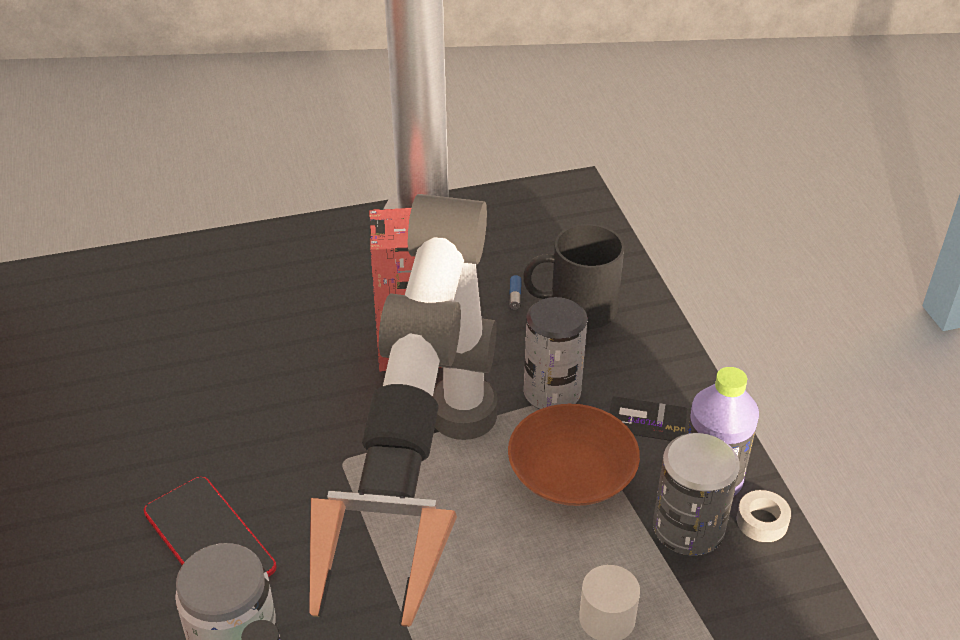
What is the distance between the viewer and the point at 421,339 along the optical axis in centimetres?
104.6

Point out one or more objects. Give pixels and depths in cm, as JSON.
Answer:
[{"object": "bowl", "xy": [573, 454], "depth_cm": 132.8}, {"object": "battery", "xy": [515, 292], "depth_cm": 151.1}]

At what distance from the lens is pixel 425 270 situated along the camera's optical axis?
3.514 ft

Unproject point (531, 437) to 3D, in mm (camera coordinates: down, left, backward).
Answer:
(129, -56, -1331)

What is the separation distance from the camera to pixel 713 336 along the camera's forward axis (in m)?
2.665

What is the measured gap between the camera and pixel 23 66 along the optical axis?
11.428 ft

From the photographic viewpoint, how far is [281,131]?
324.6 cm

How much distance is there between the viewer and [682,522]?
1.200 meters

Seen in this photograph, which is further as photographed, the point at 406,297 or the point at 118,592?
the point at 118,592

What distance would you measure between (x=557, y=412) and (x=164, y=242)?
0.600 meters

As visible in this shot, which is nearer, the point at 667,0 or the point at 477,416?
the point at 477,416

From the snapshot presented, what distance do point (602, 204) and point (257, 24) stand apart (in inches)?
82.88

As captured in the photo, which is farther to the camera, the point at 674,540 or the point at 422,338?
the point at 674,540

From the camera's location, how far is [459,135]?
3.236 meters

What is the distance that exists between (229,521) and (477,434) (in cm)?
28.2

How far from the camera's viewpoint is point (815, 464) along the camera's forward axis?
239.5 centimetres

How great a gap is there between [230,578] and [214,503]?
213 millimetres

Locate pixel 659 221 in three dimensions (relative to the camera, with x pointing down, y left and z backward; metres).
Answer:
(-0.240, -0.437, -2.966)
